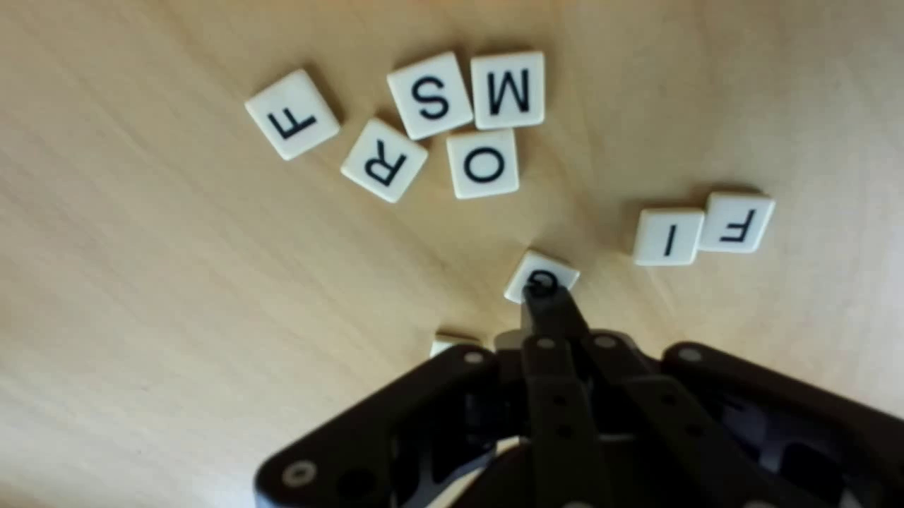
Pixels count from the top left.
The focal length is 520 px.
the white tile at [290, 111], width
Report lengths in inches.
0.7 inches

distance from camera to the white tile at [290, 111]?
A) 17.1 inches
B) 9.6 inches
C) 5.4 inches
C

